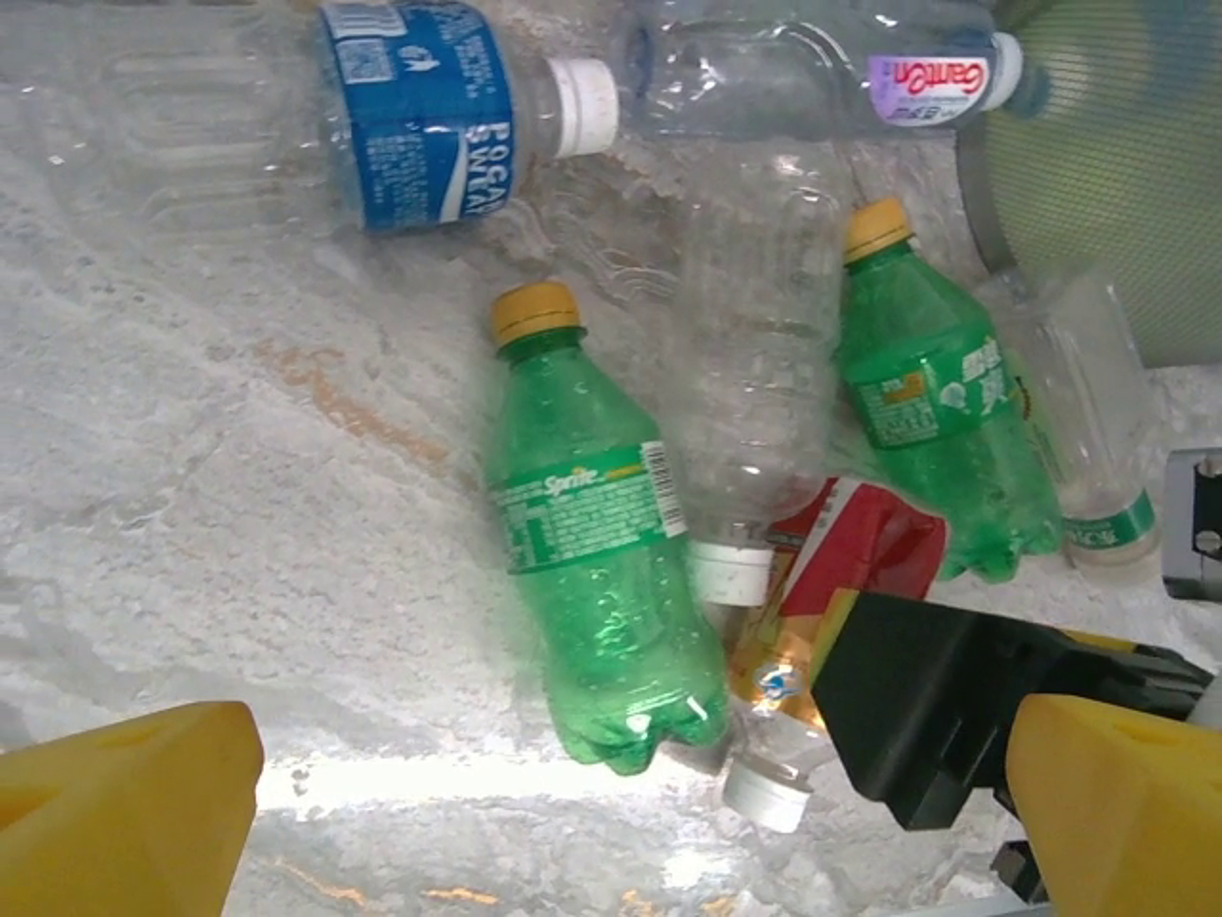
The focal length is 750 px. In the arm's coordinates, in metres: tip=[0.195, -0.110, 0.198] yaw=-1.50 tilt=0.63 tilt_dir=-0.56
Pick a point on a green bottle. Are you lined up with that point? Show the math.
Green bottle: pixel (579, 476)
Where the gripper would land if lowered vertically: (423, 585)
Error right in the image ≈ 0.039 m
Error up in the image ≈ 0.036 m
Image right, in the arm's axes = (cos(yaw), sin(yaw)) = (cos(-1.50), sin(-1.50)) = (0.071, -0.997)
Image up, in the arm's axes = (-sin(yaw), cos(yaw)) = (0.997, 0.071)
Move = error right * image right + error up * image up = 0.039 * (0.071, -0.997) + 0.036 * (0.997, 0.071) = (0.039, -0.036) m
Goal = tip + move = (0.195, -0.110) + (0.039, -0.036) = (0.234, -0.146) m
Distance to move = sqrt(0.039^2 + (-0.036)^2) = 0.053 m
Lined up (within 0.02 m)? 0.053 >= 0.02, so no
